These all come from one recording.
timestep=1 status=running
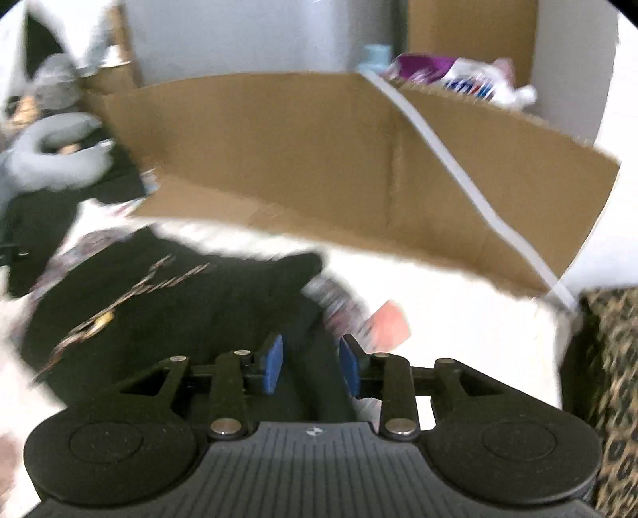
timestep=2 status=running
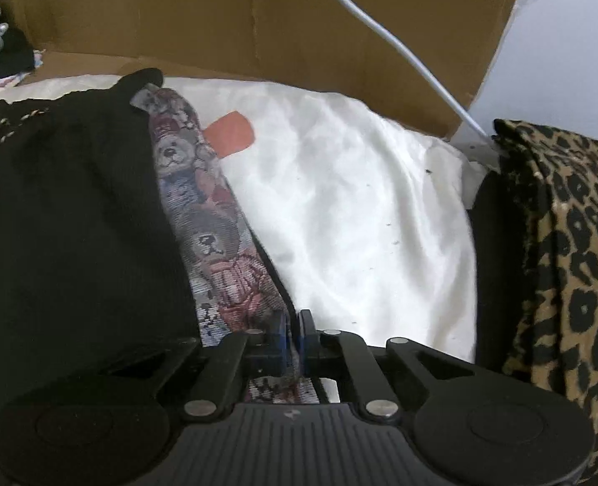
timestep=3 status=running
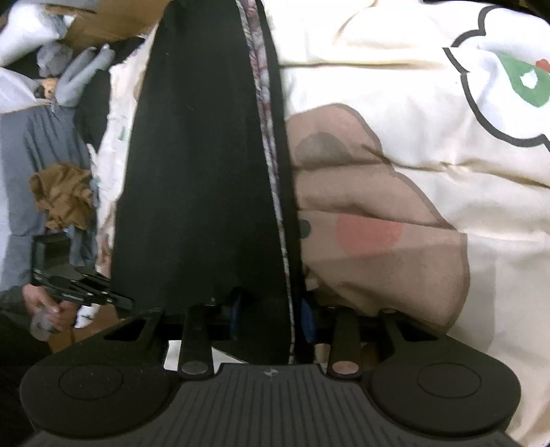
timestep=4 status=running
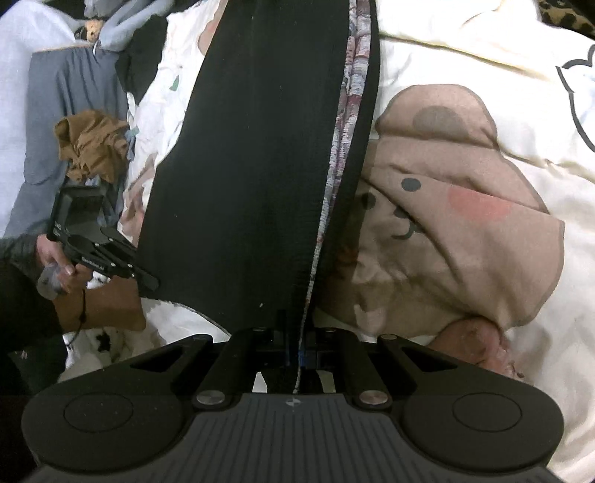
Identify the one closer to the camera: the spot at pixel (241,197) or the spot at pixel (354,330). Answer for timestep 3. spot at pixel (354,330)
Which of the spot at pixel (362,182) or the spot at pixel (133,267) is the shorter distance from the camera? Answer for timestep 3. spot at pixel (362,182)
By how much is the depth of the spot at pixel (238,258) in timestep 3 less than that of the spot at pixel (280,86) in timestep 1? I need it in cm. 14.1
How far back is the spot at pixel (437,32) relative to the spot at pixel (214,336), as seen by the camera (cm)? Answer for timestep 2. 5.8
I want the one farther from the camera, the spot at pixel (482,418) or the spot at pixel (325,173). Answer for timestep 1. spot at pixel (325,173)
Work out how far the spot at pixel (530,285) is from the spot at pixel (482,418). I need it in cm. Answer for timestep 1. 33.9
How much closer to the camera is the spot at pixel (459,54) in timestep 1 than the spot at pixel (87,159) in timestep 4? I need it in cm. 16.1
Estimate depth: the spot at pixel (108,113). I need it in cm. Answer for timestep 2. 20.4
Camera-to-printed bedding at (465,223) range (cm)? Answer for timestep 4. 12.5
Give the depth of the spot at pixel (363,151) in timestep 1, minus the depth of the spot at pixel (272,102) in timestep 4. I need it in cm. 9.9
